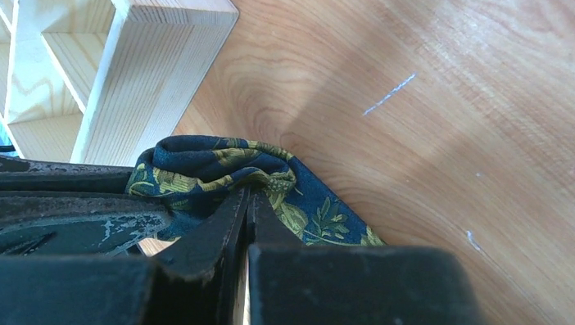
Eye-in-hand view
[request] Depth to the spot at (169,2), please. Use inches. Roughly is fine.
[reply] 5 inches
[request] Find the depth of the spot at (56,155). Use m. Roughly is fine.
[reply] 0.22 metres
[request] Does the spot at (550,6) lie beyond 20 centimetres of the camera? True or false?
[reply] False
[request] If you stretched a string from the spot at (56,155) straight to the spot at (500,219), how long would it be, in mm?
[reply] 246 millimetres
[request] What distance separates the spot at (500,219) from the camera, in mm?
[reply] 114 millimetres
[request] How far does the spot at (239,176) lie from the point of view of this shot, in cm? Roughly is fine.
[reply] 13 centimetres
